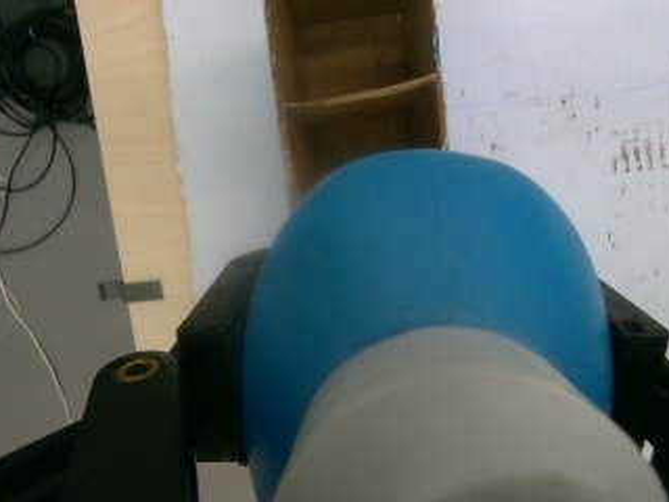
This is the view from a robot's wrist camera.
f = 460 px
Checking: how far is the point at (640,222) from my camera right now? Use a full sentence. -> Measured from the camera, the point at (640,222) is 42.0 centimetres away.
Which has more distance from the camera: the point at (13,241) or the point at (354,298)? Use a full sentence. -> Seen from the camera, of the point at (354,298) and the point at (13,241) the further one is the point at (13,241).
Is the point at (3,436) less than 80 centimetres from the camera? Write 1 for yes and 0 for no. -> 0
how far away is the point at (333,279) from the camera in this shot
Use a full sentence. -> The camera is separated from the point at (333,279) by 7.3 centimetres.
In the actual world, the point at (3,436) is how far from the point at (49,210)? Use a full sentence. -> The actual distance between the point at (3,436) and the point at (49,210) is close to 65.1 centimetres.
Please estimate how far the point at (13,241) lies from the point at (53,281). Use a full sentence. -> The segment joining the point at (13,241) and the point at (53,281) has a length of 14.0 centimetres.
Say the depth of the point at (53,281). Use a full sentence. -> The point at (53,281) appears at a camera distance of 119.9 centimetres.
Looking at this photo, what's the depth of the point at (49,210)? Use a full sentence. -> The z-distance from the camera to the point at (49,210) is 117.1 centimetres.
